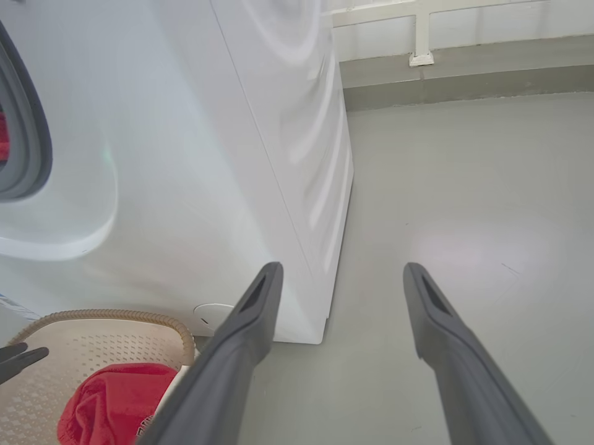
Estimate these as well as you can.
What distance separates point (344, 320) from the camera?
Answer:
The camera is 45.7 centimetres from point (344, 320).
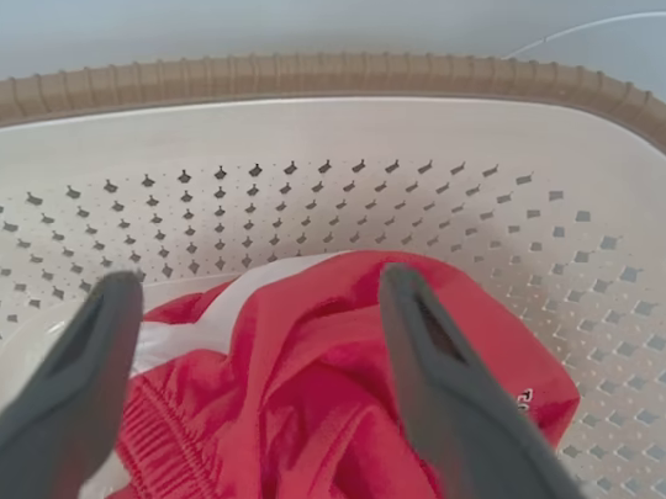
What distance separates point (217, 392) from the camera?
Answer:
The camera is 19.6 centimetres from point (217, 392).
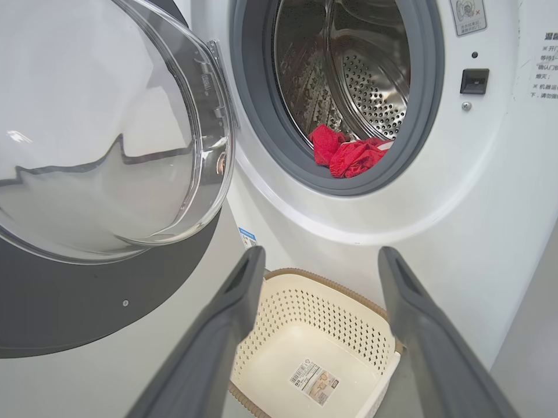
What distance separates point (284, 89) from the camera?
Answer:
The camera is 53.5 centimetres from point (284, 89).
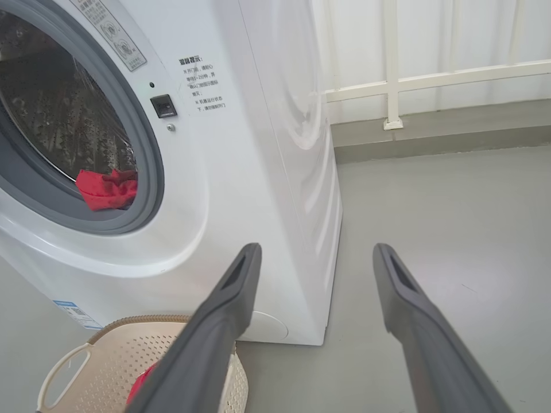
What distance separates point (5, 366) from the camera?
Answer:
The camera is 69.1 centimetres from point (5, 366).
